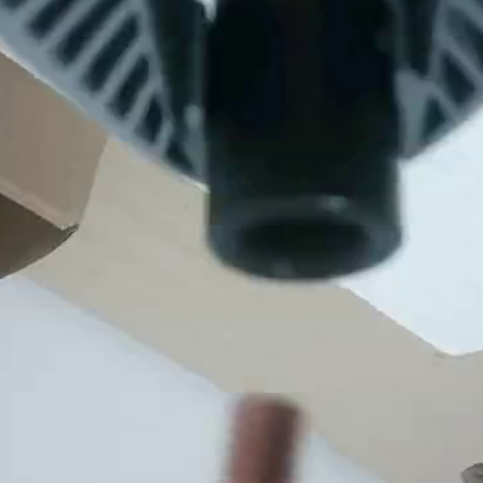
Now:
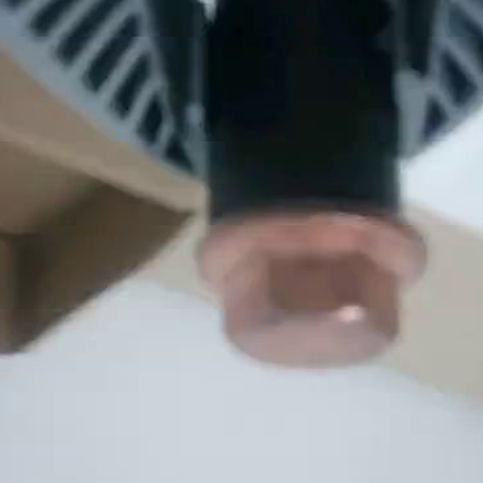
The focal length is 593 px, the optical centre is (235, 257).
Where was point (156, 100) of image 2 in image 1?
on the gripper
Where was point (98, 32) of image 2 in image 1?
on the gripper
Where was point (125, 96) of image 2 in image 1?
on the gripper
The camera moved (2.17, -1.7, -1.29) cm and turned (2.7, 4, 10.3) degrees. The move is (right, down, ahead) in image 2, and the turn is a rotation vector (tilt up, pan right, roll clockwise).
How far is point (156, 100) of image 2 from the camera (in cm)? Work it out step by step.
In image 1: it moves with the camera, so can't triangulate
Estimated depth: about 11.0 cm
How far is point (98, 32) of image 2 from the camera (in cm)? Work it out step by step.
In image 1: it moves with the camera, so can't triangulate
Estimated depth: about 9.3 cm
